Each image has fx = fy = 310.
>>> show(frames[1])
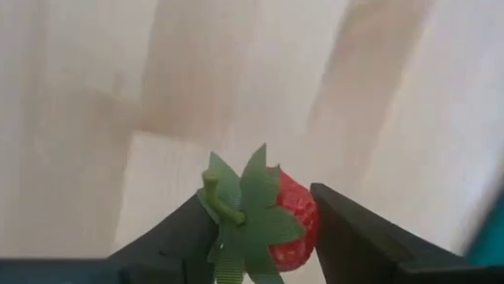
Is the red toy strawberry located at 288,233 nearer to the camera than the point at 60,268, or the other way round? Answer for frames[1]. point at 60,268
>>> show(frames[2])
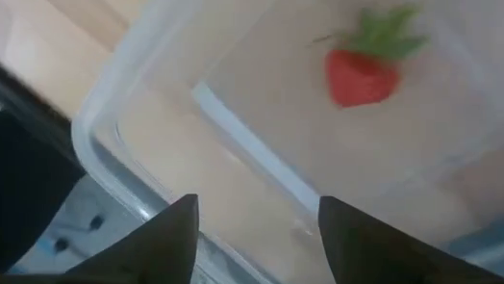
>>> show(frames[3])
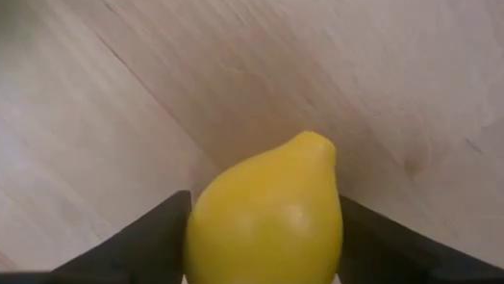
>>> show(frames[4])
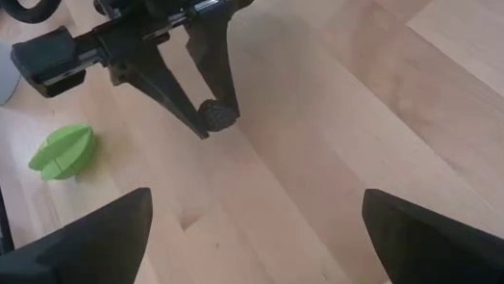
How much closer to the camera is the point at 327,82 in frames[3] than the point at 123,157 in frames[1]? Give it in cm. 6.6
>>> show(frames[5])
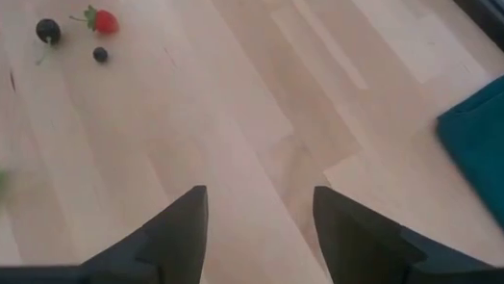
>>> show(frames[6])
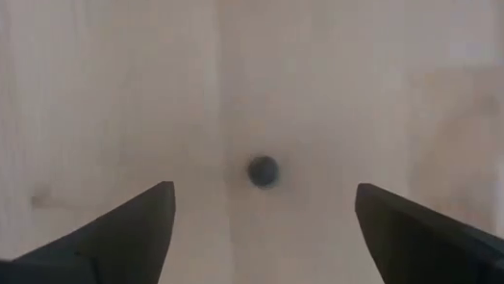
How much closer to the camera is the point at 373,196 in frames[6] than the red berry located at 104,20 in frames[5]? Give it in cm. 24.6
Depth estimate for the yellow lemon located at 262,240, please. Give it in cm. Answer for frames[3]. 7.7
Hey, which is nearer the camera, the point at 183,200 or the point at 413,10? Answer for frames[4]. point at 413,10
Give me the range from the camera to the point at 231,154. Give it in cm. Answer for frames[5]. 30.5
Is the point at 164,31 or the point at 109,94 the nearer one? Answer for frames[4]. point at 164,31
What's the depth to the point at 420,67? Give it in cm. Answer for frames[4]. 21.6
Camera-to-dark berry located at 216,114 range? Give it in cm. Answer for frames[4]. 22.0
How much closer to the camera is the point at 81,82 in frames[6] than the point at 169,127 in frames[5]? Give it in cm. 17.2
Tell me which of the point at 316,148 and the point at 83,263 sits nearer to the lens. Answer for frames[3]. point at 83,263
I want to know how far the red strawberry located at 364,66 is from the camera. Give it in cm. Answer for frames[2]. 15.8
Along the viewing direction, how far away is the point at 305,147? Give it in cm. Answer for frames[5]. 31.0
